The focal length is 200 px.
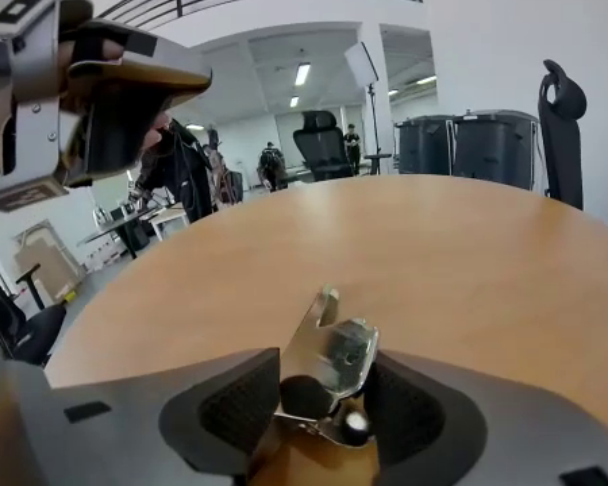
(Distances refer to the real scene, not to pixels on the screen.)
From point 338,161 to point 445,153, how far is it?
1163 millimetres

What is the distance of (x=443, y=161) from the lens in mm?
1774

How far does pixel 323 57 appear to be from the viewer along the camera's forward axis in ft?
10.186

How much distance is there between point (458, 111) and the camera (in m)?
1.876

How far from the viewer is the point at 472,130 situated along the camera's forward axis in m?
1.145

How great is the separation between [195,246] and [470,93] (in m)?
2.976

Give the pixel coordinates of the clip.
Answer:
[333, 347]

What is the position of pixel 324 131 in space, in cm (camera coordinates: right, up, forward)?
(16.9, 96.4, 163.9)

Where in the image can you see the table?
[499, 273]

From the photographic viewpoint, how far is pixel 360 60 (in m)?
1.540

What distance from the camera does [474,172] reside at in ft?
4.072

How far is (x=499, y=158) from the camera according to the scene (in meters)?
1.019

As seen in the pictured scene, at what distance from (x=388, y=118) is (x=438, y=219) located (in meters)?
2.533

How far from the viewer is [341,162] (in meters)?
1.728

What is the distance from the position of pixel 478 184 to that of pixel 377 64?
2.491 m

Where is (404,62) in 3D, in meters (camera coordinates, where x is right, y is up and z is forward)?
(2.214, 4.169, 3.483)
